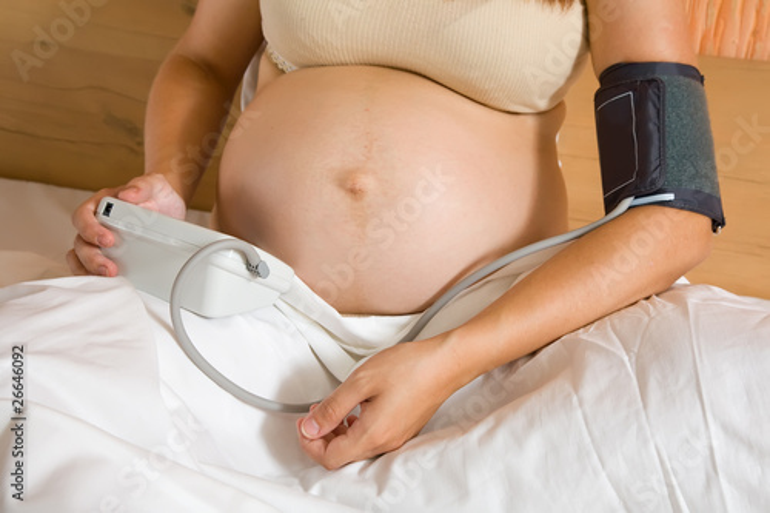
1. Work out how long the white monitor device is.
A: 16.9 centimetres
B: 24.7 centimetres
A: 16.9 centimetres
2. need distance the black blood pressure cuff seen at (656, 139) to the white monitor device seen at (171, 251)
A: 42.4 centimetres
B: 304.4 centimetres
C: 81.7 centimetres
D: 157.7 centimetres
A: 42.4 centimetres
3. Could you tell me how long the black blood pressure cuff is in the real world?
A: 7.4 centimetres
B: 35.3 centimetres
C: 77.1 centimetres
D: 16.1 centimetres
D: 16.1 centimetres
